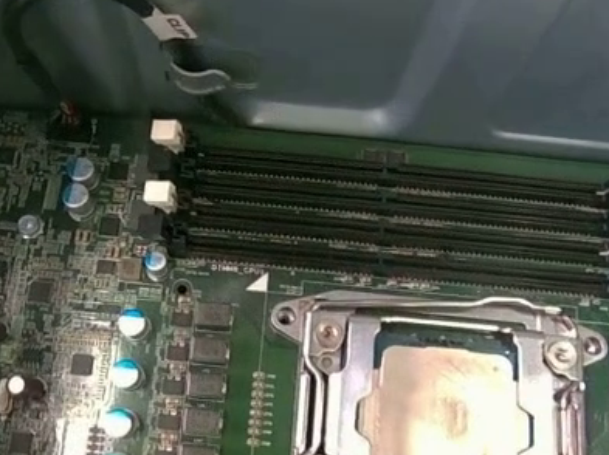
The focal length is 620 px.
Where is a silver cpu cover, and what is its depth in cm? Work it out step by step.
Pixel: (448, 427)
Edge pixels: (295, 423), (585, 435)
Size in pixels = √((585 − 295)² + (435 − 423)²) = 290 px
Real size ≈ 8.3 cm
Distance from the camera = focal length × real size / size in pixels = 620 × 8.3 / 290 = 17.7 cm
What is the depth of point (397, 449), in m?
0.17
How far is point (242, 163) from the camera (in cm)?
19.4
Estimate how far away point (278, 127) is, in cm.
20.4
